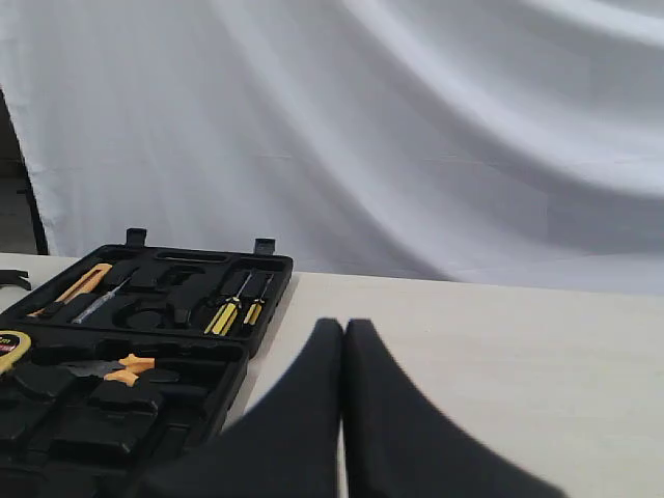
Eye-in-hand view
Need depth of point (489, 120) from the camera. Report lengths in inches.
29 in
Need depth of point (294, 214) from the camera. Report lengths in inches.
33 in
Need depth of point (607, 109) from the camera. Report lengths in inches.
29 in
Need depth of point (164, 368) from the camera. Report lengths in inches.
19 in
